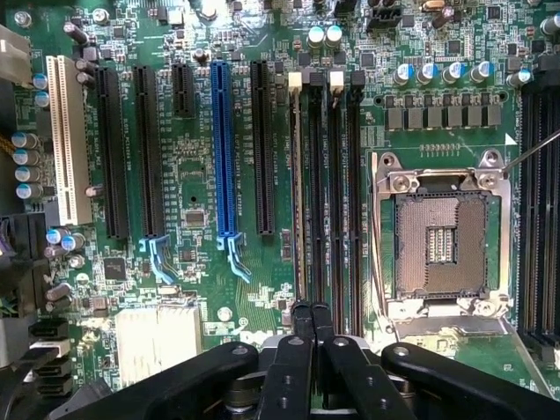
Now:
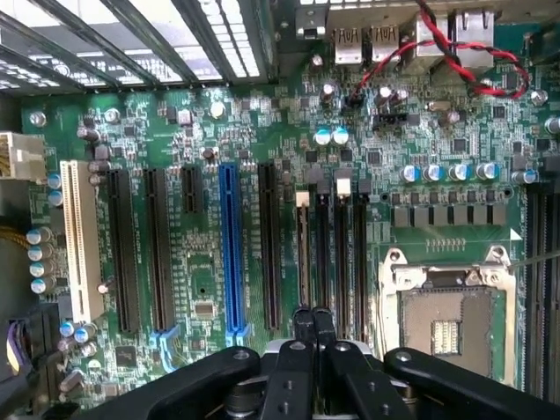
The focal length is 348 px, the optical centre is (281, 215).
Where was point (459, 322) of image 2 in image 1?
[453, 229]
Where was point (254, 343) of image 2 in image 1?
[245, 252]
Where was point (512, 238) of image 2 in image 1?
[506, 143]
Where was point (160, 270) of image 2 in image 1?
[150, 176]
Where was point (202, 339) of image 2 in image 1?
[193, 249]
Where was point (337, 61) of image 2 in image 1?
out of view
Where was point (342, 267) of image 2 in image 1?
[336, 171]
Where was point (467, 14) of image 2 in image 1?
out of view
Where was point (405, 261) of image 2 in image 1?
[399, 166]
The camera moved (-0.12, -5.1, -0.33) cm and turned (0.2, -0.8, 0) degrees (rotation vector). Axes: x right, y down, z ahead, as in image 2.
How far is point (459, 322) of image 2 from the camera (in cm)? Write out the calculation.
Same point in image 1: (453, 229)
Lens distortion: small
Corrected for the turn = (453, 229) rotated by (-0.2, 0.8, 0) degrees = (459, 230)
Parallax in y = 230 - 322 = -92 px
Pixels from centre = 230 - 215 = 15 px
Depth = (focal length * move down - pixels from centre * move ahead) / parallax = (348 * (-5.1) - 15 * (-0.33)) / (-92) = (-1774.8 - (-4.95)) / (-92) = -1769.85 / (-92) = 19.2 cm
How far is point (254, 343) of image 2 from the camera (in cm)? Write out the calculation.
Same point in image 1: (245, 252)
Lens distortion: small
Corrected for the turn = (245, 252) rotated by (-0.2, 0.8, 0) degrees = (250, 253)
Parallax in y = 253 - 343 = -90 px
Pixels from centre = 253 - 215 = 38 px
Depth = (focal length * move down - pixels from centre * move ahead) / parallax = (348 * (-5.1) - 38 * (-0.33)) / (-90) = (-1774.8 - (-12.54)) / (-90) = -1762.26 / (-90) = 19.6 cm
